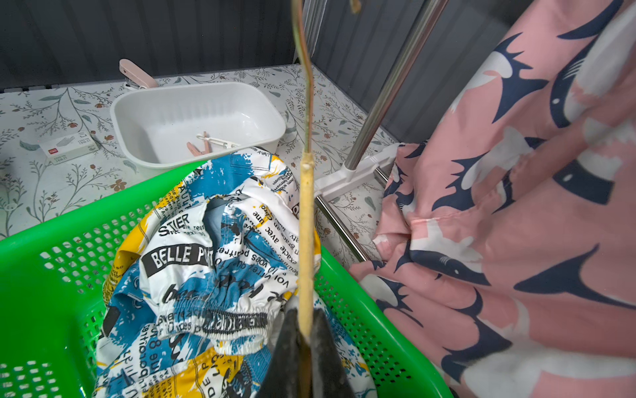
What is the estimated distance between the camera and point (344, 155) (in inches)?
19.65

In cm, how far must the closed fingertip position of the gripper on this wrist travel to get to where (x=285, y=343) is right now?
3.1

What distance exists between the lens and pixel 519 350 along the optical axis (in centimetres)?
13.5

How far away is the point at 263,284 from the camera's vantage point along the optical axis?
0.20 meters

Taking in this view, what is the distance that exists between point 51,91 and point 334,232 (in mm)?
541

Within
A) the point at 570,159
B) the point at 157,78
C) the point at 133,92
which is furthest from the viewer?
the point at 157,78

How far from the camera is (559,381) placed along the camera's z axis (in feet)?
0.36

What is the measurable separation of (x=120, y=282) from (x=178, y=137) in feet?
0.86

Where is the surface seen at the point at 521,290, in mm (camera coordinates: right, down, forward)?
(134, 56, 139)

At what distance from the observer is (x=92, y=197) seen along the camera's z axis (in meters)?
0.30

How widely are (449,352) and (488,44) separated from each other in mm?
518

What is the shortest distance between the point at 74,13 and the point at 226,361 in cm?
59.7

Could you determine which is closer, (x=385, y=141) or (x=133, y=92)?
(x=133, y=92)

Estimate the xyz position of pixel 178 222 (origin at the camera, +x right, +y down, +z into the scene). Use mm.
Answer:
(-115, 22, 197)

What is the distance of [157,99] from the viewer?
0.36 metres

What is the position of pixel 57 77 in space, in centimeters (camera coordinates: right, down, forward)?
(-49.4, -21.7, 43.7)

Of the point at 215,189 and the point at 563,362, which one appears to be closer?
the point at 563,362

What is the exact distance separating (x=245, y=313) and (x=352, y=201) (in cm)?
28.6

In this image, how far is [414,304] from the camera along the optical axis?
0.726ft

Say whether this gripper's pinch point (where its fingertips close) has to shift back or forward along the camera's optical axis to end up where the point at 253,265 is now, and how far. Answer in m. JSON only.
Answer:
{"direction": "forward", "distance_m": 0.104}

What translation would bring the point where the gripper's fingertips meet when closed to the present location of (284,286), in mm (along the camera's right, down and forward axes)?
(-22, 26, 107)

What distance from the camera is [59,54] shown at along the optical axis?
419 millimetres

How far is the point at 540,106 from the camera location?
213 mm

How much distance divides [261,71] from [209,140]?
11.90 inches

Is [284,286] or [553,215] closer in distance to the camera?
[553,215]

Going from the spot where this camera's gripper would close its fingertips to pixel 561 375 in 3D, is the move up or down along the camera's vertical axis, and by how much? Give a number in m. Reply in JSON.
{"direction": "down", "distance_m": 0.032}

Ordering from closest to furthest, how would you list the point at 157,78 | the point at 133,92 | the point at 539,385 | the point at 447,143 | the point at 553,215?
the point at 539,385
the point at 553,215
the point at 447,143
the point at 133,92
the point at 157,78
